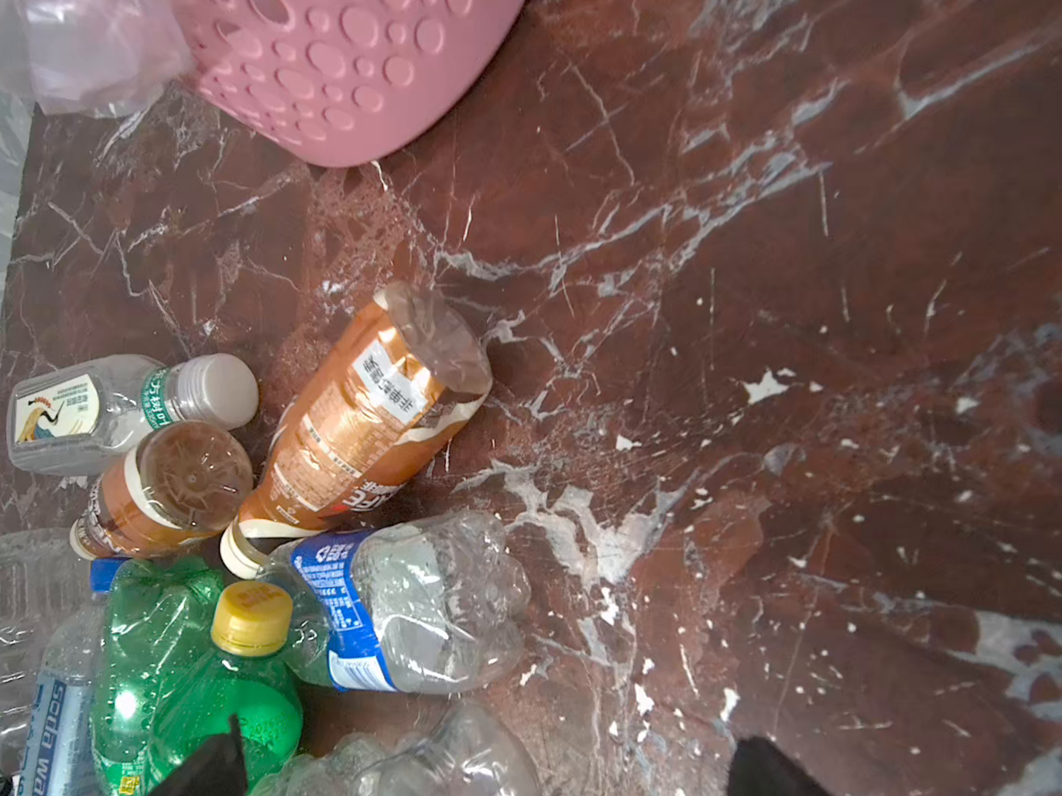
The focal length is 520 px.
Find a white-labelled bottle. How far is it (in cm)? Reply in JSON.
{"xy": [83, 411], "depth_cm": 29.8}
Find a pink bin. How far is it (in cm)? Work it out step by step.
Pixel: (337, 73)
Edges: (194, 80), (473, 80)
Span in pixels = 473 - 194 = 279 px
True span ≈ 12.2 cm
Depth = focal length * true span / span in pixels = 520 * 12.2 / 279 = 22.7 cm
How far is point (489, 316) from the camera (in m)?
0.236
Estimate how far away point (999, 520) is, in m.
0.145
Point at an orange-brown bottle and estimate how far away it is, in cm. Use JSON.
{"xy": [171, 491], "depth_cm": 25.6}
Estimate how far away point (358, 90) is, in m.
0.234
